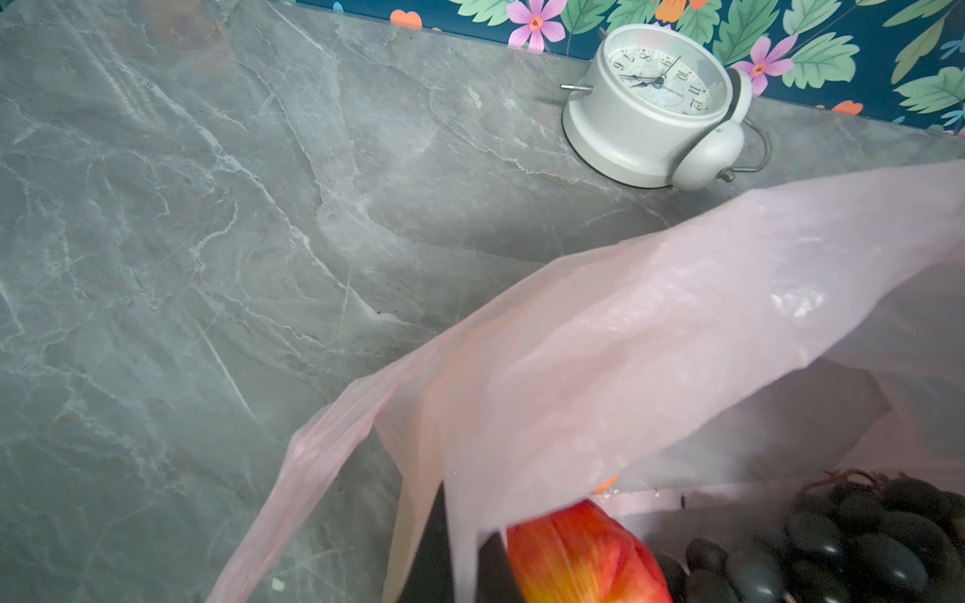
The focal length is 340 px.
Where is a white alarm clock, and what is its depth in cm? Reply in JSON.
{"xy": [655, 111], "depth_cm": 22.9}
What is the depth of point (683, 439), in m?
0.193
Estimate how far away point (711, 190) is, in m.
0.283
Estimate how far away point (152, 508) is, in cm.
15.0
